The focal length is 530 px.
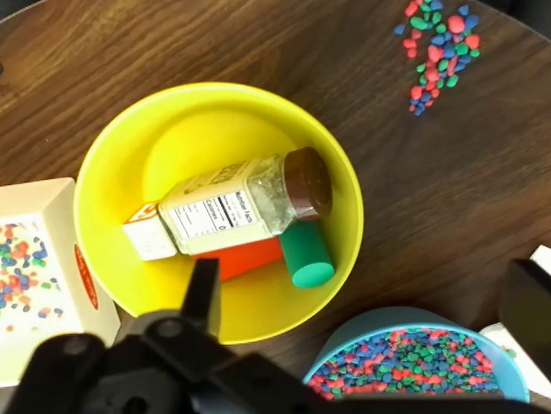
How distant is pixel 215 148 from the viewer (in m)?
0.363

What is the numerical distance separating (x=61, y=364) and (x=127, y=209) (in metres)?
0.271

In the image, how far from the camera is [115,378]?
0.107m

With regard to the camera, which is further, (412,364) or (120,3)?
(412,364)

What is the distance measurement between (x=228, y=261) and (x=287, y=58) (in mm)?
141

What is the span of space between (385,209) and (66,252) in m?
0.227

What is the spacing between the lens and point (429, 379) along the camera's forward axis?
0.428 meters

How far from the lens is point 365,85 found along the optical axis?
0.352 m

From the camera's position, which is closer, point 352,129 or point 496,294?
point 352,129

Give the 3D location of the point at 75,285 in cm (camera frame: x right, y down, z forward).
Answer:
(-13.6, 5.4, 35.3)

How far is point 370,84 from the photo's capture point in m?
0.352

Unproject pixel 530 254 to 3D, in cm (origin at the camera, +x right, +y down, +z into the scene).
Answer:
(19.5, 3.6, 40.7)

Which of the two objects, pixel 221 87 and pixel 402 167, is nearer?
pixel 221 87

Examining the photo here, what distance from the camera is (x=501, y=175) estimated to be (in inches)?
14.96

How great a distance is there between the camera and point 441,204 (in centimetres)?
38.9

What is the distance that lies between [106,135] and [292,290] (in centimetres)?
15.9

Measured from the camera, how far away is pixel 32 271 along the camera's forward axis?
399 millimetres
